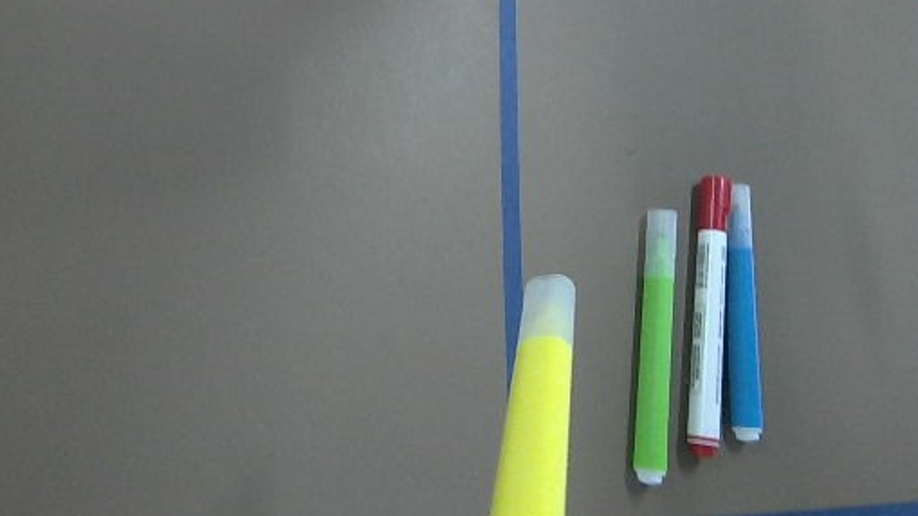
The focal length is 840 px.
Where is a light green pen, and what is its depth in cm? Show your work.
Position in the image: (653, 396)
Endpoints: (649, 484), (660, 210)
Size in pixels = sqrt((660 - 649)**2 + (484 - 210)**2) = 274 px
True size ~ 13.6 cm
Depth = focal length * true size / size in pixels = 840 * 13.6 / 274 = 41.7 cm
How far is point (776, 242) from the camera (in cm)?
48.5
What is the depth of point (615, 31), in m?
0.472
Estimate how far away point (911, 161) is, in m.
0.554
